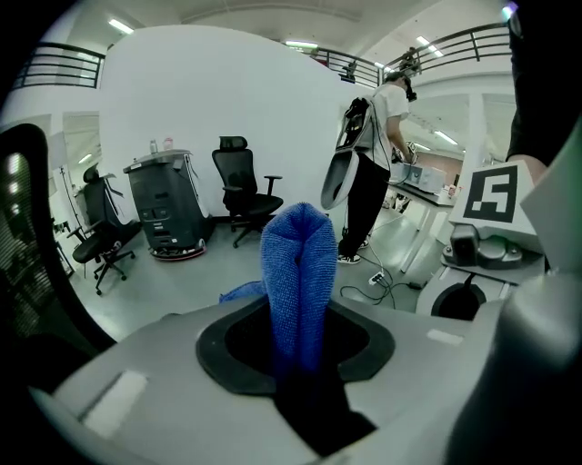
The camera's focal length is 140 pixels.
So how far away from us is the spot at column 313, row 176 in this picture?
Around 1794 millimeters.
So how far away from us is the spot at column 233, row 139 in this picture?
Around 1301 millimeters.
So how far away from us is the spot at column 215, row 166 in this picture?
Around 1490 millimeters.
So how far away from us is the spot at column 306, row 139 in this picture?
Around 1541 millimeters.
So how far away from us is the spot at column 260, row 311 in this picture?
Around 83 millimeters.
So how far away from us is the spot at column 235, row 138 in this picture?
Around 1315 millimeters.
